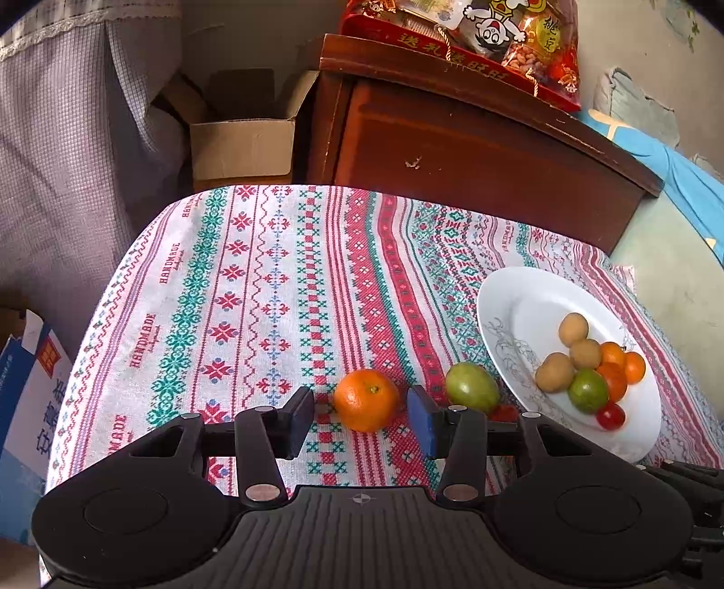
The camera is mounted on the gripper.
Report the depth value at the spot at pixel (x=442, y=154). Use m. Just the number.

0.273

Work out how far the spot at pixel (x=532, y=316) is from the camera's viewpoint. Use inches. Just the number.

10.4

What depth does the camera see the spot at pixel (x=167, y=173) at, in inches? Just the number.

12.5

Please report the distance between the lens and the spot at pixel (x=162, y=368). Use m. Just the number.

0.162

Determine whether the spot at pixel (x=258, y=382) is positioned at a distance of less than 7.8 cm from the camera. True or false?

False.

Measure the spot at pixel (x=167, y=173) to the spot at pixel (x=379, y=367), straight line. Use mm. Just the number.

326

